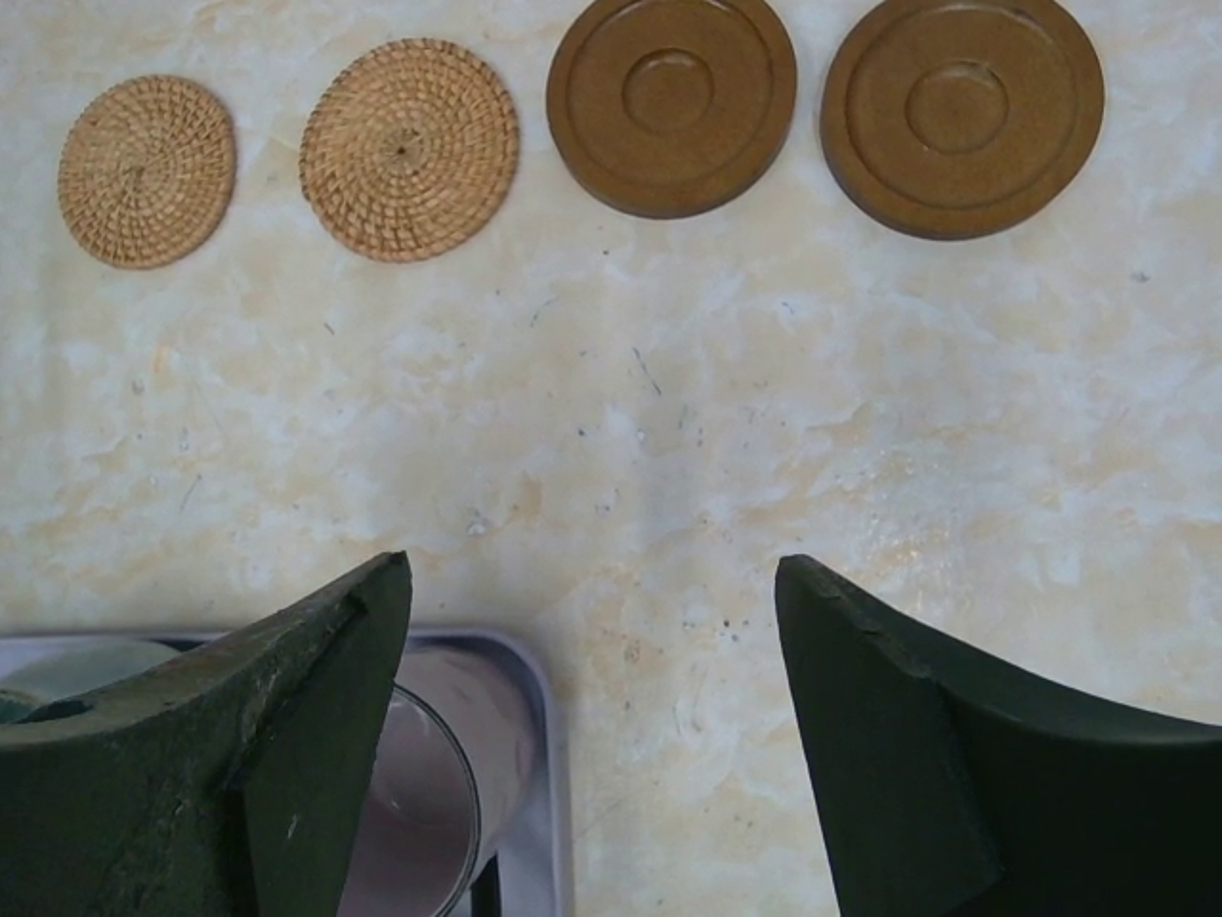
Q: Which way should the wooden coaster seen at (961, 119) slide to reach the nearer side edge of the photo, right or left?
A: Right.
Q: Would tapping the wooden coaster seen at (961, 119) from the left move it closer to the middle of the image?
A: No.
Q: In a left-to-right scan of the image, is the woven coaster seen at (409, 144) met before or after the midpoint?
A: Before.
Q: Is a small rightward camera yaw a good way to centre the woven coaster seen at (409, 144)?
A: No.
